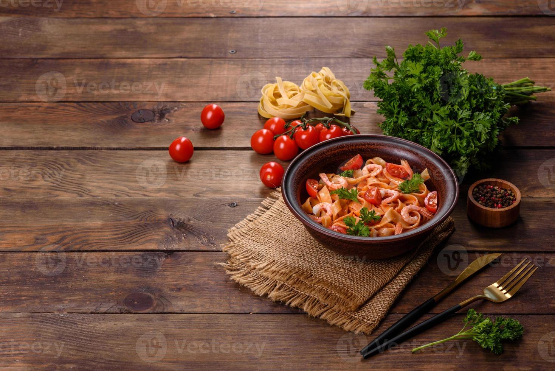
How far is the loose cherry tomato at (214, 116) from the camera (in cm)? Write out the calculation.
Opposite edges: (212, 103), (212, 129)
Physical size ≈ 3.3 cm
Size in the image = 129 - 103 = 26 px
Focal length ≈ 1530 px
Distance from the camera = focal length * physical size / size in the image = 1530 * 3.3 / 26 = 194.2 cm
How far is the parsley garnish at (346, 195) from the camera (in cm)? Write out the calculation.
Opposite edges: (330, 192), (357, 197)
Physical size ≈ 3.1 cm
Size in the image = sqrt((357 - 330)^2 + (197 - 192)^2) = 27 px
Distance from the camera = focal length * physical size / size in the image = 1530 * 3.1 / 27 = 175.7 cm
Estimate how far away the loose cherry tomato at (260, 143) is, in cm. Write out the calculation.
Opposite edges: (263, 128), (263, 154)
Physical size ≈ 3.3 cm
Size in the image = 154 - 128 = 26 px
Distance from the camera = focal length * physical size / size in the image = 1530 * 3.3 / 26 = 194.2 cm
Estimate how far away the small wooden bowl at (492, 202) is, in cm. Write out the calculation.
Opposite edges: (467, 203), (520, 203)
Physical size ≈ 6.3 cm
Size in the image = 520 - 467 = 53 px
Distance from the camera = focal length * physical size / size in the image = 1530 * 6.3 / 53 = 181.9 cm
